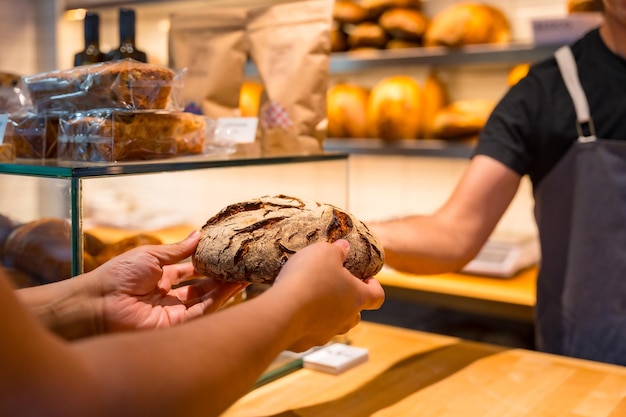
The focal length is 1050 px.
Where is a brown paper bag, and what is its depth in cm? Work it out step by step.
Position in the image: (210, 58)
Edge pixels: (207, 9), (214, 117)
Apparent size = √((214 - 207)² + (117 - 9)²) = 108 px
True size ≈ 19.6 cm
Distance = focal length · true size / apparent size = 1050 · 19.6 / 108 = 190.6 cm
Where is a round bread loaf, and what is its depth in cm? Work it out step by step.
Position in the image: (278, 239)
Edge pixels: (198, 243), (372, 235)
Apparent size = √((372 - 198)² + (243 - 235)²) = 174 px
True size ≈ 23.0 cm
Distance = focal length · true size / apparent size = 1050 · 23.0 / 174 = 138.8 cm
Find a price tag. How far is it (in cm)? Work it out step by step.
Position in the image: (237, 129)
Edge pixels: (216, 129), (255, 129)
Apparent size = 255 - 216 = 39 px
True size ≈ 6.5 cm
Distance = focal length · true size / apparent size = 1050 · 6.5 / 39 = 175.0 cm
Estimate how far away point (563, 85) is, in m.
1.987
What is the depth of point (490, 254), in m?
2.669
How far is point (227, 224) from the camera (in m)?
1.406
